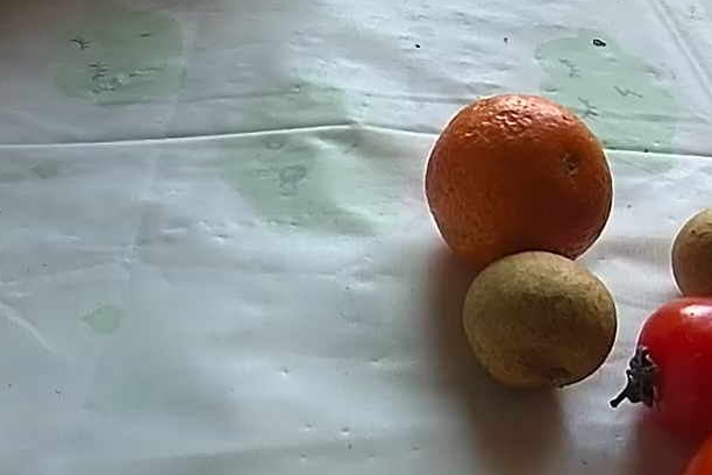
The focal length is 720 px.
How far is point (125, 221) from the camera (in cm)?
16.3
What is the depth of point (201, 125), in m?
0.184
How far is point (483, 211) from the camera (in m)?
0.135
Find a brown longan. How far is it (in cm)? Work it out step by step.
Location: (538, 318)
Endpoints: (462, 320), (617, 320)
Apparent size = 617 - 462 = 155 px
Actual size ≈ 2.8 cm
Distance = focal length · actual size / apparent size = 720 · 2.8 / 155 = 13.0 cm
